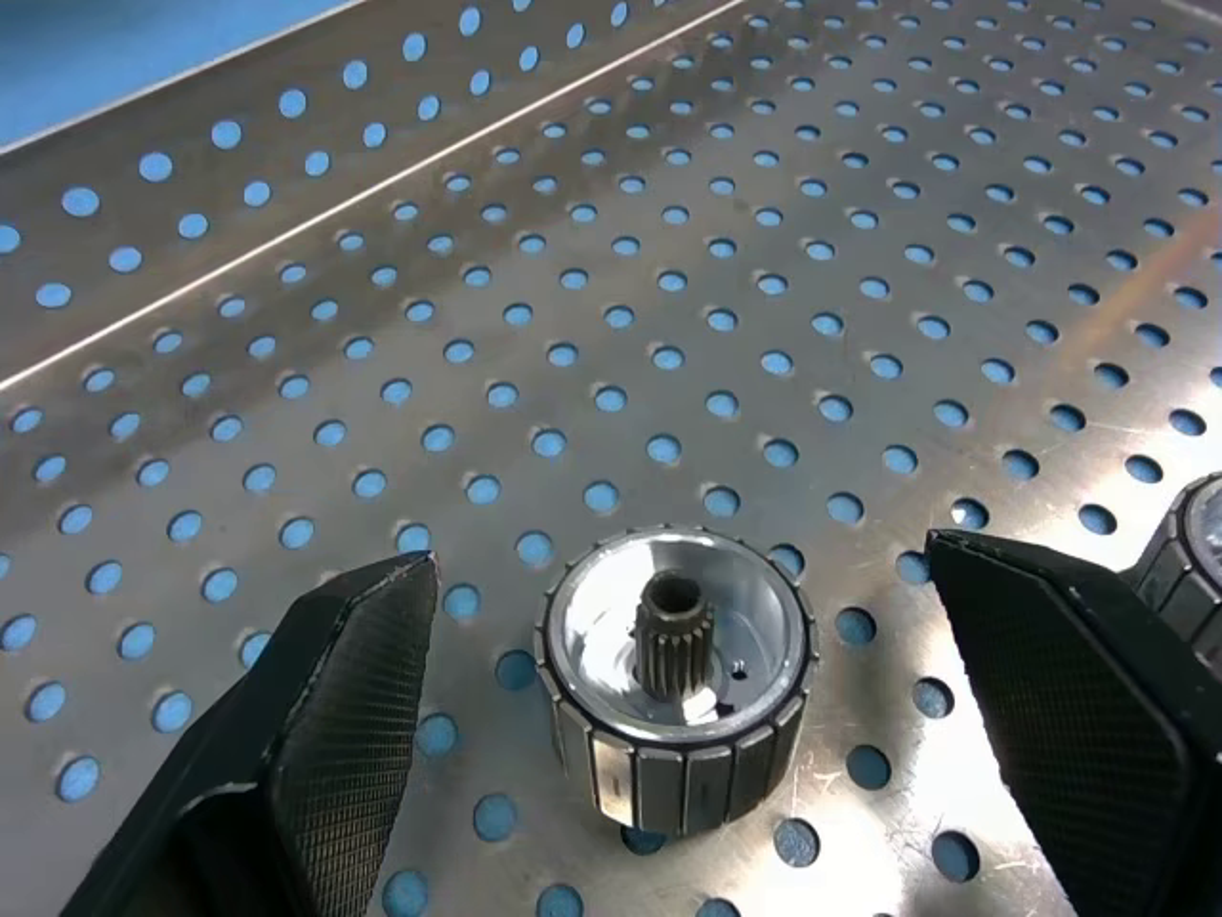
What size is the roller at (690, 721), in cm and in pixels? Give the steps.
Real span ~ 4.0 cm
Edges: (652, 529), (712, 829)
Span in the image = sqrt((712 - 652)**2 + (829 - 529)**2) = 306 px
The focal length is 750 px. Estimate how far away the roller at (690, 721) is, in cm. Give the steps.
Depth = focal length * real span / span in the image = 750 * 4.0 / 306 = 9.8 cm
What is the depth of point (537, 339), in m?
0.159
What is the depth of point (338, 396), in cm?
15.1
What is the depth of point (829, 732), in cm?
11.5
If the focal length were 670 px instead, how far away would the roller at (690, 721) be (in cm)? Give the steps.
Depth = focal length * real span / span in the image = 670 * 4.0 / 306 = 8.8 cm
